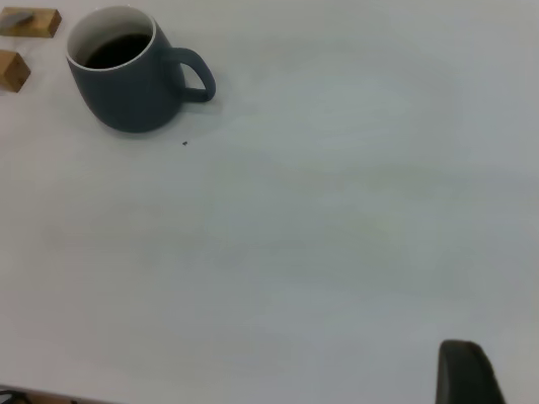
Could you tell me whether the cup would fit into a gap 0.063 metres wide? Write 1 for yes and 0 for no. 0
